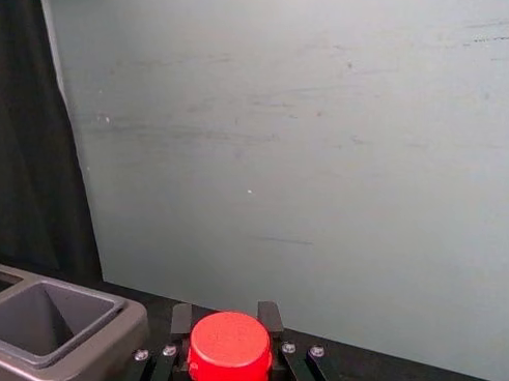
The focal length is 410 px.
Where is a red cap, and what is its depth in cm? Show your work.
Location: (229, 348)
Edge pixels: (189, 356), (271, 356)
Span in the image = 271 - 189 = 82 px
Physical span ≈ 2.5 cm
Depth = focal length * physical span / span in the image = 410 * 2.5 / 82 = 12.5 cm
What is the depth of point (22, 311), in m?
0.219
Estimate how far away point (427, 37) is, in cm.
53.6
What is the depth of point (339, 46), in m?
0.596
